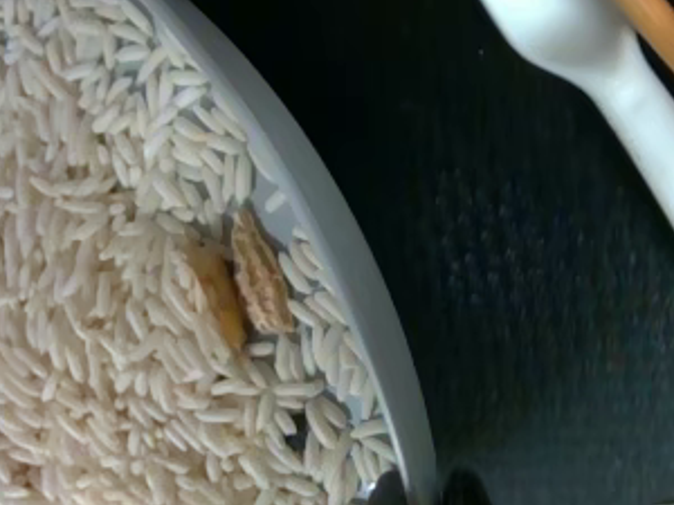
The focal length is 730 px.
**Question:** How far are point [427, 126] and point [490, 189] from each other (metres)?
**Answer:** Best guess: 0.020 m.

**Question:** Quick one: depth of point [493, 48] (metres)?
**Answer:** The camera is 0.151 m from point [493, 48].

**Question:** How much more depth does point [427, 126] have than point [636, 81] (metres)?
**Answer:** Point [427, 126] is 0.024 m farther back.

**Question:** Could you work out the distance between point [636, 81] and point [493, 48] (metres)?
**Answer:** Roughly 0.031 m.

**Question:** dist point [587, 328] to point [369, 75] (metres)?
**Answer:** ~0.074 m

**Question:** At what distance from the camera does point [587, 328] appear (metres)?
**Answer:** Estimated at 0.152 m.

